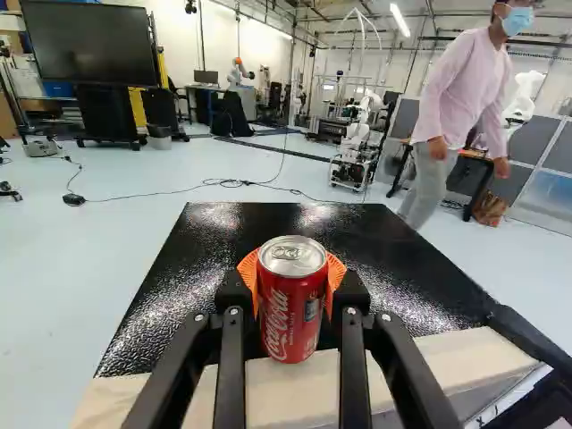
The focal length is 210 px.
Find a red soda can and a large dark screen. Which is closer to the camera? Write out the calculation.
Red soda can: pixel (293, 304), depth ~ 16.2 cm
Large dark screen: pixel (85, 46), depth ~ 255.1 cm
Comparison: 16.2 < 255.1
Closer: red soda can
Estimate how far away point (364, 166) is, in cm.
277.0
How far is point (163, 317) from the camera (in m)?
0.245
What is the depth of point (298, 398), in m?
0.177
